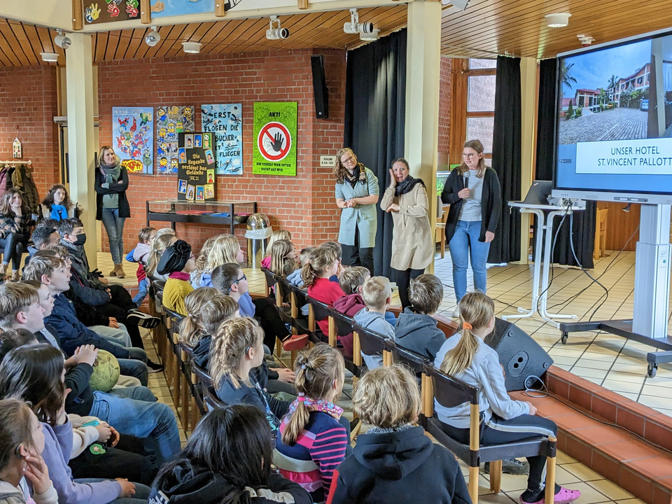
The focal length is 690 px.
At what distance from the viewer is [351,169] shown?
244 inches

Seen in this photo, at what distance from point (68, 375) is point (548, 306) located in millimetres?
4387

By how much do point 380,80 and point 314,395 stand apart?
540 cm

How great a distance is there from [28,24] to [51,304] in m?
4.92

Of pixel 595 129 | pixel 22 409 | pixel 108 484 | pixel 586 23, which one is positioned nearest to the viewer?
pixel 22 409

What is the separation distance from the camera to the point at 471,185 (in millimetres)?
5355

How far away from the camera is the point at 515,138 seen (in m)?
8.83

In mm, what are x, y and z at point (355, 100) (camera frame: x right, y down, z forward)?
(223, -1755, 7937)

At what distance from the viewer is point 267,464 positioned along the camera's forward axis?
1704 mm

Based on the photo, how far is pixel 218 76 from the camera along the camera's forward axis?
9.01 m

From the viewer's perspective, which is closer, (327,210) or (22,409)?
(22,409)

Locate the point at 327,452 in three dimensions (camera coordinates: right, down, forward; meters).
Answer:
(-0.03, 0.67, 2.28)

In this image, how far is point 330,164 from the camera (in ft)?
28.0

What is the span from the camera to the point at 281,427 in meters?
2.39

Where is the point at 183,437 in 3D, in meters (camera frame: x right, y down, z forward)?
(-0.83, 1.01, 3.73)

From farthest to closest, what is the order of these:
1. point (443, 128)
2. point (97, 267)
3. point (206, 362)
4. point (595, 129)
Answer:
point (443, 128) > point (97, 267) > point (595, 129) > point (206, 362)

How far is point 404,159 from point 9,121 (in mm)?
7995

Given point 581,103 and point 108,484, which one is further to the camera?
point 581,103

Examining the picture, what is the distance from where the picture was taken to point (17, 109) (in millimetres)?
10825

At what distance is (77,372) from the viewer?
2.75 m

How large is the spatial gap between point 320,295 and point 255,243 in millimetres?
4395

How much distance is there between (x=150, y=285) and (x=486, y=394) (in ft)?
10.8

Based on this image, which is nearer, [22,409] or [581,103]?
[22,409]
